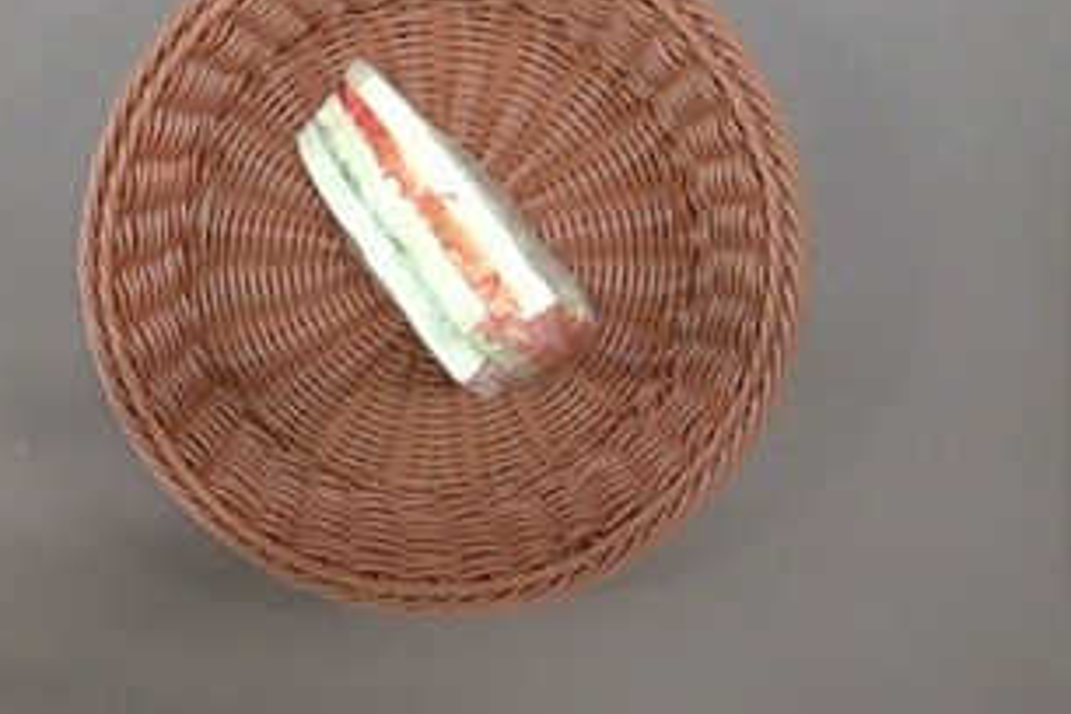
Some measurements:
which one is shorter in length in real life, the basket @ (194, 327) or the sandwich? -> sandwich
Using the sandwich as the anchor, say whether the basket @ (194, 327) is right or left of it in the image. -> left
